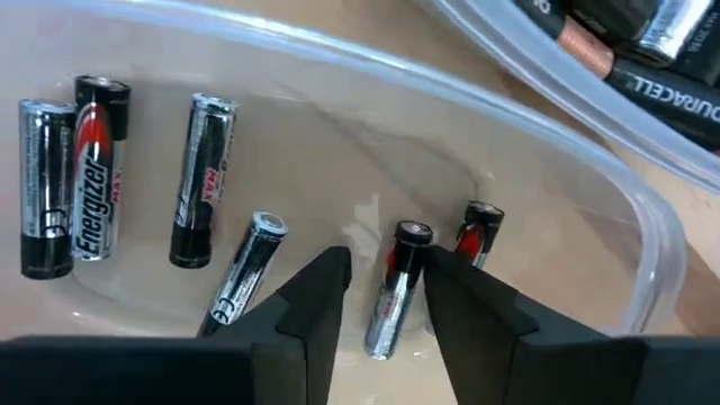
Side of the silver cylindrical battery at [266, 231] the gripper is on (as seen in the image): right
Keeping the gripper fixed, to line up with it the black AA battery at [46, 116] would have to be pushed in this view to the right.
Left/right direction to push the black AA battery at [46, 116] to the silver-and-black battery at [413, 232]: right.
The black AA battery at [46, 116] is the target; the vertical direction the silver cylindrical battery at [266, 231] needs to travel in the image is up.
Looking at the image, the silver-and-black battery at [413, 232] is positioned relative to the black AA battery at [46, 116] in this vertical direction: down.
